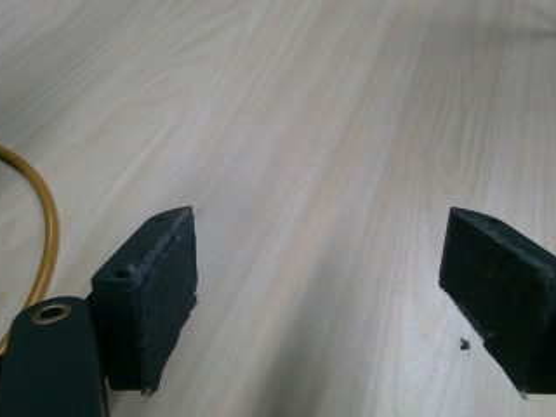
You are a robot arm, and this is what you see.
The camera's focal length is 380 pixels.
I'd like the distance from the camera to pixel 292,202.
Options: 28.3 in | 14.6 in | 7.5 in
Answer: 7.5 in
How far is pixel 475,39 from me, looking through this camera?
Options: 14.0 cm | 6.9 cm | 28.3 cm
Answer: 28.3 cm
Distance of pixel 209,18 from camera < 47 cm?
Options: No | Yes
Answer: Yes
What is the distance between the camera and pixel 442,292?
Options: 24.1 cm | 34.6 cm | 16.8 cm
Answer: 16.8 cm
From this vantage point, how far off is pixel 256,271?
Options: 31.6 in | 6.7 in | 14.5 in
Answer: 6.7 in
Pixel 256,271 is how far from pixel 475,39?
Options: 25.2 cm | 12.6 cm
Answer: 25.2 cm
